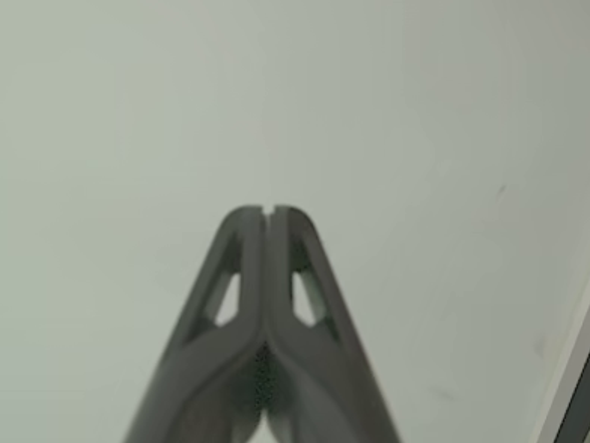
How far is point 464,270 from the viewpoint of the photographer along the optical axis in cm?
78.4

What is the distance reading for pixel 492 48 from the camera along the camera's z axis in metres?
0.654

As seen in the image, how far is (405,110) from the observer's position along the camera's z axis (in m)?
0.680

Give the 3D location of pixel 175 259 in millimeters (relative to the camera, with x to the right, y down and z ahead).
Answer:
(-122, 38, 744)

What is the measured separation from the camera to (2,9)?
59.7 cm

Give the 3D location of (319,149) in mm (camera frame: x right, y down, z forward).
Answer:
(23, -68, 693)

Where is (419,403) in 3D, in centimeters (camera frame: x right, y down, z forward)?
(14.5, 21.2, 88.0)

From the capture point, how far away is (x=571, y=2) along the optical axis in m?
0.638

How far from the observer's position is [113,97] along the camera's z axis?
0.647m

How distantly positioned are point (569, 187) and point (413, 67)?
8.46 inches

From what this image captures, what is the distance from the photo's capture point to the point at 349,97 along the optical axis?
66.8 centimetres

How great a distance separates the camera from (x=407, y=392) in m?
0.870

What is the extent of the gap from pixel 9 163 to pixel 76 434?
357 millimetres

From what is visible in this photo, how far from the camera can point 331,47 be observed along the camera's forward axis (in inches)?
25.23

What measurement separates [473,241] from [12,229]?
1.515ft
